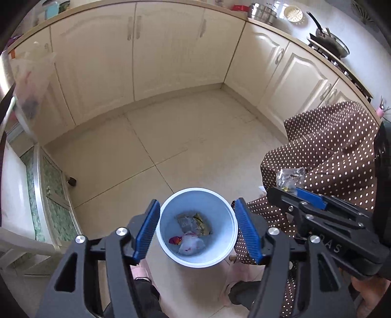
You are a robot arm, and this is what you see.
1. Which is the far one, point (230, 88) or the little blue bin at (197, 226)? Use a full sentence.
Seen from the camera, of point (230, 88) and the little blue bin at (197, 226) the further one is point (230, 88).
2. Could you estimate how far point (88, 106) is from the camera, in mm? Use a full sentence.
Seen from the camera, point (88, 106) lies at a depth of 666 millimeters.
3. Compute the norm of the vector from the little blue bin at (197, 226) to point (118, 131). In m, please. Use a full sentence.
A straight line from the little blue bin at (197, 226) to point (118, 131) would be 0.710 meters long.
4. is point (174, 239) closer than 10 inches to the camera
no
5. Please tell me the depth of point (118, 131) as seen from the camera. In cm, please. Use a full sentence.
From the viewpoint of this photo, point (118, 131) is 82.6 centimeters away.
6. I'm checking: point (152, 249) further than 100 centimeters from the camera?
no
